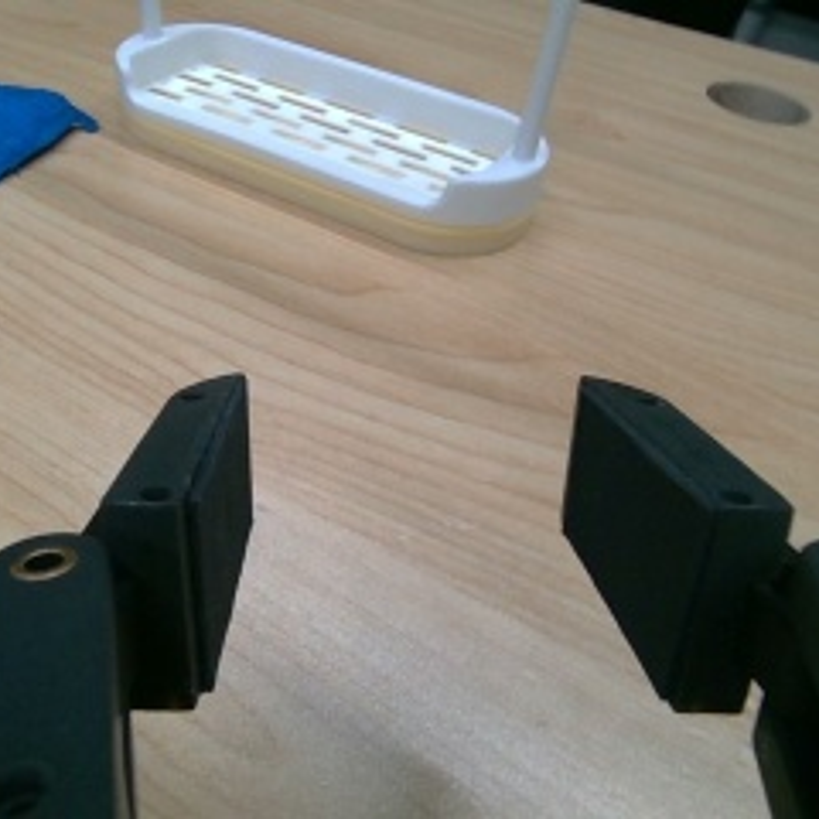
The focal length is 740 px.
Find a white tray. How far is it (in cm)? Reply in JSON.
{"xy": [346, 134], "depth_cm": 27.0}
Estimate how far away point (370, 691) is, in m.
0.14
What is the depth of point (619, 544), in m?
0.09
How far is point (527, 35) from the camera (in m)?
0.40
